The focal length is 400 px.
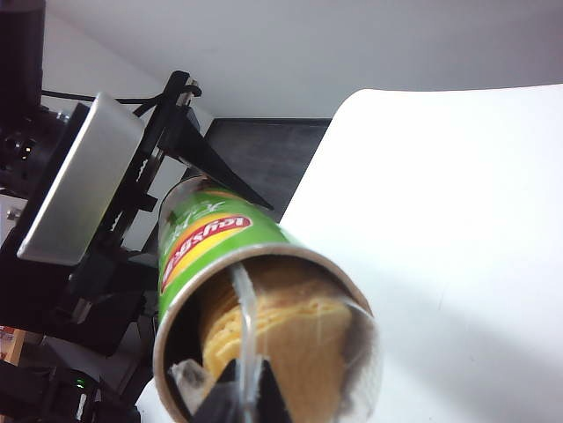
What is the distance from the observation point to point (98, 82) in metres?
2.563

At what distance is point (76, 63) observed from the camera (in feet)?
8.139

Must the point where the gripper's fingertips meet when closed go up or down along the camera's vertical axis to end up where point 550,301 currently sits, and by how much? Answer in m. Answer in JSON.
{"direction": "down", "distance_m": 0.033}

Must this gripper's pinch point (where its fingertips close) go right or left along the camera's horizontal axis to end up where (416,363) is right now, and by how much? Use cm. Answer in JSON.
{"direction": "right", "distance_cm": 12.7}

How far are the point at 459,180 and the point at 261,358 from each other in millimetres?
385

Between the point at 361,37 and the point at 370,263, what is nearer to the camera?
the point at 370,263

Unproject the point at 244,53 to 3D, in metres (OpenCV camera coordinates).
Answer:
(-0.174, -0.643, 1.647)

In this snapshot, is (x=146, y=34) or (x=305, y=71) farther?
(x=146, y=34)

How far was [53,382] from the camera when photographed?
0.514 metres

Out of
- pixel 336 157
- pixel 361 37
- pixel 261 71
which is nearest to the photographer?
pixel 336 157

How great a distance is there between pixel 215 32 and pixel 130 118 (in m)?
1.544

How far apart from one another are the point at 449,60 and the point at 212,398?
1.151m

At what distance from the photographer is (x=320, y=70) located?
4.815ft

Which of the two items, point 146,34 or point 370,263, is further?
point 146,34

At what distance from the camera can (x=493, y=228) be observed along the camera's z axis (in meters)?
0.370

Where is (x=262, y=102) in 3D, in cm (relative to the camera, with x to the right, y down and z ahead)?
(-13.1, -58.7, 218.7)

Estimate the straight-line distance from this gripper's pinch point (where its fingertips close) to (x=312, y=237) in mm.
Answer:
479

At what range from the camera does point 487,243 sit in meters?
0.367

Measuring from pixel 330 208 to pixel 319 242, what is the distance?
0.053 m

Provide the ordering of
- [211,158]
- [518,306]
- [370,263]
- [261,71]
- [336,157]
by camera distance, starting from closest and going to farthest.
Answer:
[211,158], [518,306], [370,263], [336,157], [261,71]

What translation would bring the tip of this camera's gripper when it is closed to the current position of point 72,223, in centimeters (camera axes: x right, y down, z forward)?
(-8.8, -3.1, 8.6)

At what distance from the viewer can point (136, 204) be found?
0.798 feet

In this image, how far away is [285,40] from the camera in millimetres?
1382

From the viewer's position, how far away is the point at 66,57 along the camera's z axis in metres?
2.445

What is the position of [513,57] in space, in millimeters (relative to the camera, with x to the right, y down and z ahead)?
(524, -352, 928)

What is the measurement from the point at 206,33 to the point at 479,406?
5.425ft

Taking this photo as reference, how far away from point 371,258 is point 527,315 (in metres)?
0.178
